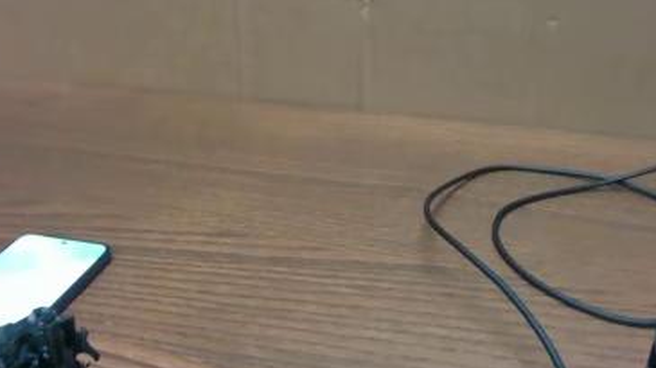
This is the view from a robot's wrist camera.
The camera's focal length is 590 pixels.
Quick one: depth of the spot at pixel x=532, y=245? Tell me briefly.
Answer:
Along the camera's viewing axis, the spot at pixel x=532, y=245 is 42.2 cm out.
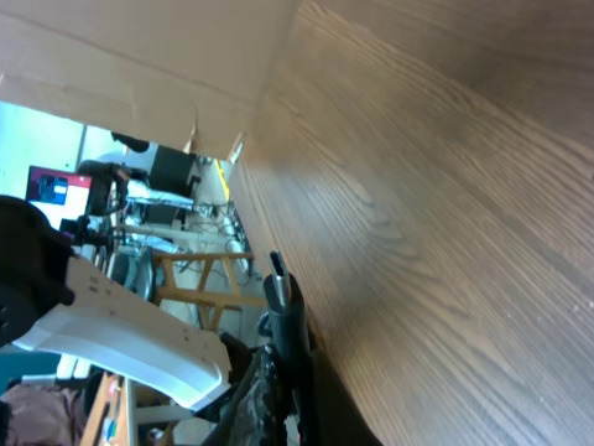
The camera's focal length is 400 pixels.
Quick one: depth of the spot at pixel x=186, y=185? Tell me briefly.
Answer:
Along the camera's viewing axis, the spot at pixel x=186, y=185 is 387.5 cm out.
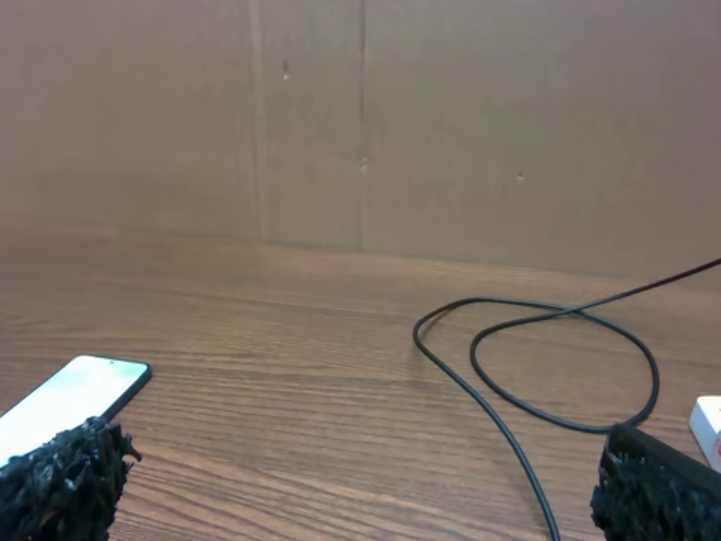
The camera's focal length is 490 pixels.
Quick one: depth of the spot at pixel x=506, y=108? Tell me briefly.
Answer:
Along the camera's viewing axis, the spot at pixel x=506, y=108 is 54.3 cm out.
